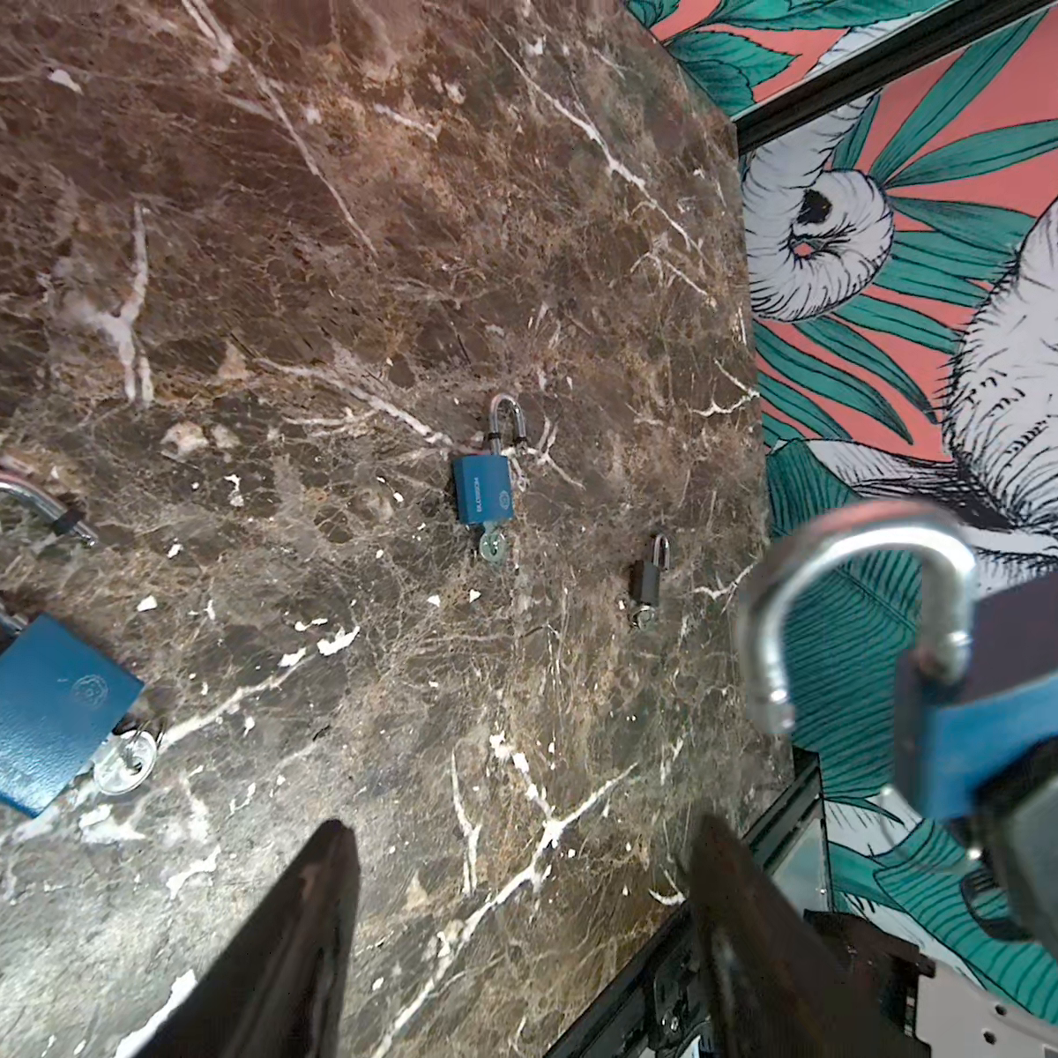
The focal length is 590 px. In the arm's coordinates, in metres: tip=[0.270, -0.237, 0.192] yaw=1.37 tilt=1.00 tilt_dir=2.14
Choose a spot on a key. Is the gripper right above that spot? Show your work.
Key: pixel (124, 760)
Spot straight below the gripper: (140, 723)
Offset right in the image ≈ -0.006 m
Offset up in the image ≈ -0.009 m
Image right, in the arm's axes = (cos(yaw), sin(yaw)) = (cos(1.37), sin(1.37)) = (0.199, 0.980)
Image up, in the arm's axes = (-sin(yaw), cos(yaw)) = (-0.980, 0.199)
Move = offset right × image right + offset up × image up = -0.006 × (0.199, 0.980) + (-0.009) × (-0.980, 0.199) = (0.008, -0.008) m
Target = tip + move = (0.270, -0.237) + (0.008, -0.008) = (0.278, -0.245) m
Length of the move = √(0.008² + (-0.008)²) = 0.011 m
Lined up (within 0.02 m)? 0.011 < 0.02, so yes
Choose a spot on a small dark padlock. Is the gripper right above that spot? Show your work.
Small dark padlock: pixel (649, 584)
Spot straight below the gripper: (140, 723)
Offset right in the image ≈ 0.332 m
Offset up in the image ≈ 0.056 m
Image right, in the arm's axes = (cos(yaw), sin(yaw)) = (cos(1.37), sin(1.37)) = (0.199, 0.980)
Image up, in the arm's axes = (-sin(yaw), cos(yaw)) = (-0.980, 0.199)
Move = offset right × image right + offset up × image up = 0.332 × (0.199, 0.980) + 0.056 × (-0.980, 0.199) = (0.011, 0.337) m
Target = tip + move = (0.270, -0.237) + (0.011, 0.337) = (0.281, 0.100) m
Length of the move = √(0.011² + 0.337²) = 0.337 m
Lined up (within 0.02 m)? 0.337 ≥ 0.02, so no
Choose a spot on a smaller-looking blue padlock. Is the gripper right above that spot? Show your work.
Smaller-looking blue padlock: pixel (481, 491)
Spot straight below the gripper: (140, 723)
Offset right in the image ≈ 0.150 m
Offset up in the image ≈ 0.098 m
Image right, in the arm's axes = (cos(yaw), sin(yaw)) = (cos(1.37), sin(1.37)) = (0.199, 0.980)
Image up, in the arm's axes = (-sin(yaw), cos(yaw)) = (-0.980, 0.199)
Move = offset right × image right + offset up × image up = 0.150 × (0.199, 0.980) + 0.098 × (-0.980, 0.199) = (-0.066, 0.167) m
Target = tip + move = (0.270, -0.237) + (-0.066, 0.167) = (0.204, -0.070) m
Length of the move = √((-0.066)² + 0.167²) = 0.180 m
Lined up (within 0.02 m)? 0.180 ≥ 0.02, so no
